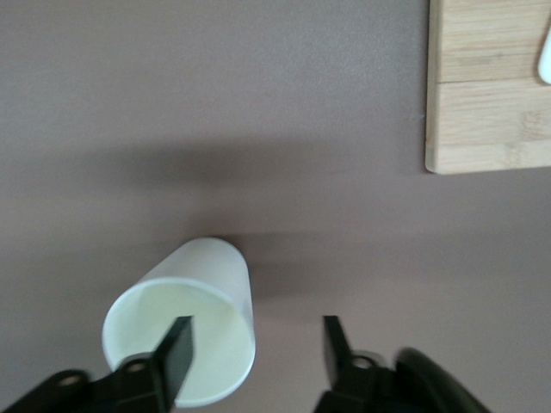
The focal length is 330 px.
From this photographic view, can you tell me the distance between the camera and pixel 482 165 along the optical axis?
211 mm

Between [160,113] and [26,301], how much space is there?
175 mm

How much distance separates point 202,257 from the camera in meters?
0.190

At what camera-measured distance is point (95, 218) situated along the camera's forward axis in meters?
0.229

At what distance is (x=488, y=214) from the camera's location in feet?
0.764

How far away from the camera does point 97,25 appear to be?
196 millimetres

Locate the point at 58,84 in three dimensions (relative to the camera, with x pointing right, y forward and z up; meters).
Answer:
(-0.136, 0.205, 0.076)

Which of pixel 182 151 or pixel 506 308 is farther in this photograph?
pixel 506 308

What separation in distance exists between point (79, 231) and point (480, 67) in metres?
0.279

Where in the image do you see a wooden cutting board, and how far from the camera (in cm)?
(486, 87), 19.8 cm

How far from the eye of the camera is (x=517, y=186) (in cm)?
22.7

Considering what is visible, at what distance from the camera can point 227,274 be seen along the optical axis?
0.182m

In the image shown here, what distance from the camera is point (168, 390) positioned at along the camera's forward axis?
0.125m

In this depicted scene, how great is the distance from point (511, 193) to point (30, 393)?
0.278 meters

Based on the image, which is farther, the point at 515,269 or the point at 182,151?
the point at 515,269

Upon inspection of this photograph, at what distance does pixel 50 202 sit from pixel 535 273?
35.1 cm

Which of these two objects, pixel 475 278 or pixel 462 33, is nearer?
pixel 462 33

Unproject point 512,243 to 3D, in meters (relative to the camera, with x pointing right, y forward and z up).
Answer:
(0.171, 0.239, -0.026)
